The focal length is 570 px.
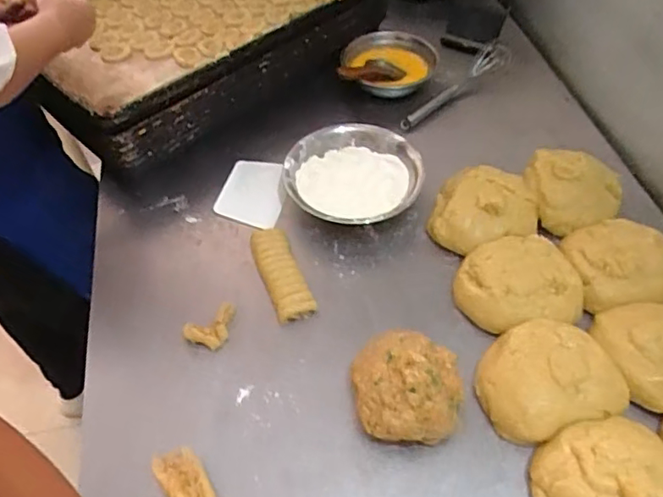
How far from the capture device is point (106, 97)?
0.828 meters

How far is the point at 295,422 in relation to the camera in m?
0.624

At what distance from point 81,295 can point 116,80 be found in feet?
1.087

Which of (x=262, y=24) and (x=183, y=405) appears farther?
(x=262, y=24)

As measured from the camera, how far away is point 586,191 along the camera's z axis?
759 millimetres

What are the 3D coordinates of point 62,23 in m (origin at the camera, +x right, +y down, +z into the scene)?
(-0.338, -0.283, 0.710)

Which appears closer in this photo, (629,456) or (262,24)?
(629,456)

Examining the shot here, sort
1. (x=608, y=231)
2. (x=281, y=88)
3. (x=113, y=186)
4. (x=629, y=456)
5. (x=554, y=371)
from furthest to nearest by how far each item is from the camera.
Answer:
(x=281, y=88) > (x=113, y=186) > (x=608, y=231) > (x=554, y=371) > (x=629, y=456)

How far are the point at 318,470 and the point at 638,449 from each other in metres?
0.315

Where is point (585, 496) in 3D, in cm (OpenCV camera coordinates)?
(23.6, 23.0, 52.7)

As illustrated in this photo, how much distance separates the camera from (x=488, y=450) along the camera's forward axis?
0.599 m

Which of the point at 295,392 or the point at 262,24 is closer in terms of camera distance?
the point at 295,392

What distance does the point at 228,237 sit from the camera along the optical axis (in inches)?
30.58

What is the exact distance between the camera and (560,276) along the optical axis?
0.676 metres

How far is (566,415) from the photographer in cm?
57.7

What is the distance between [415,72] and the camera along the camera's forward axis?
94.9cm

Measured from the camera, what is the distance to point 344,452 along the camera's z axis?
60.4 centimetres

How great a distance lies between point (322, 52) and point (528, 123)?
0.372 meters

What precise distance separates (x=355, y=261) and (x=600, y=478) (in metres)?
0.369

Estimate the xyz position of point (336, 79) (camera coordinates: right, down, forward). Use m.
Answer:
(0.008, -0.279, 0.936)

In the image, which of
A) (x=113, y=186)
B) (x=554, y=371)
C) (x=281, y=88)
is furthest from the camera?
(x=281, y=88)

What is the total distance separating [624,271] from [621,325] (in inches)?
2.96

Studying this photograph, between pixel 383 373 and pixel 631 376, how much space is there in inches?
10.49
